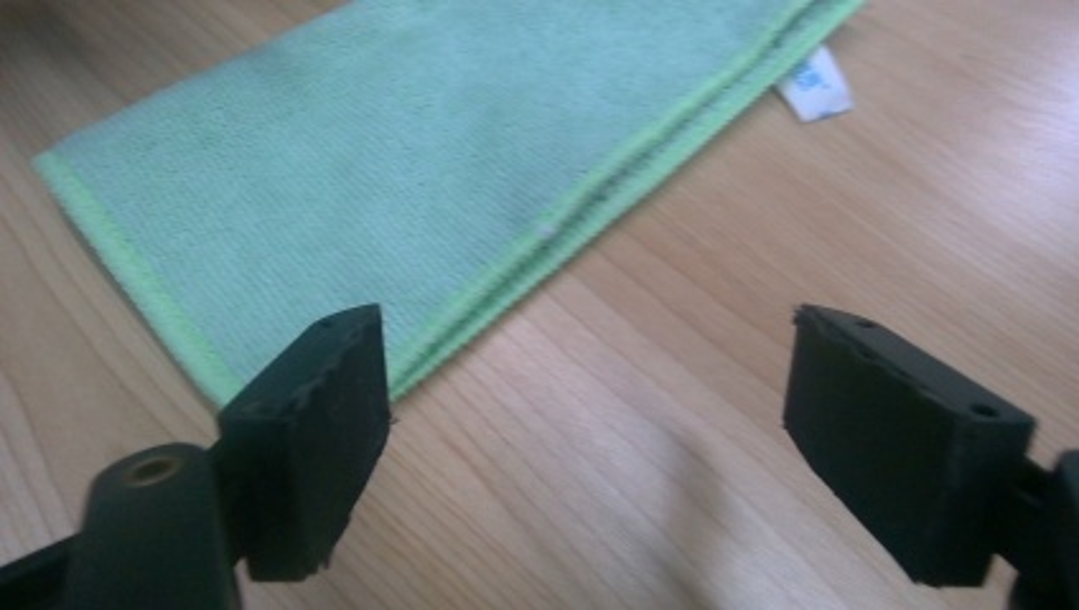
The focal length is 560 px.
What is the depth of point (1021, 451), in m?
0.063
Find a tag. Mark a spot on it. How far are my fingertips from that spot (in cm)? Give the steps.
Where the fingertips would meet: pixel (582, 336), depth ≈ 11.2 cm
Tag: pixel (815, 87), depth ≈ 18.8 cm
Ahead = object depth - fingertip depth = 18.8 - 11.2 = 7.6 cm
Right of the fingertips ≈ 8.6 cm
Down from the fingertips ≈ -8.1 cm
Total distance = √(ahead² + right² + down²) = √(7.6² + 8.6² + (-8.1)²) = 14.0 cm
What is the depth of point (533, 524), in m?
0.122
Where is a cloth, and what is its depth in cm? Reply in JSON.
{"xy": [421, 163], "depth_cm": 16.7}
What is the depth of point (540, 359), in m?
0.140
